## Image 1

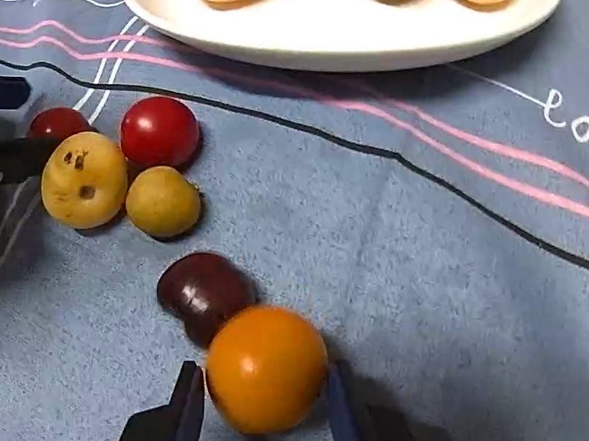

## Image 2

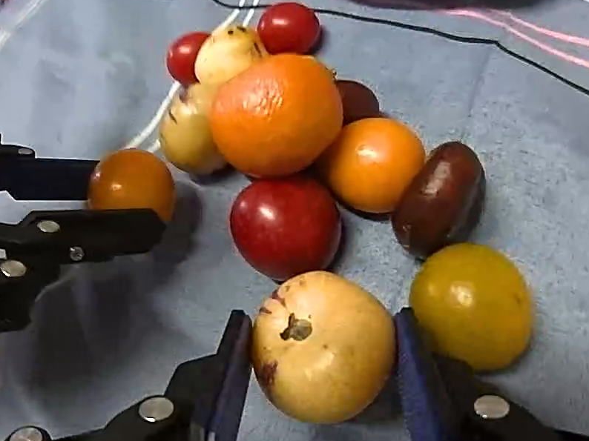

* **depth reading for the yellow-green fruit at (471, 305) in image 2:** 5 in
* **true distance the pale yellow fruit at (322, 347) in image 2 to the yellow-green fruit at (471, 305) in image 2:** 2 in
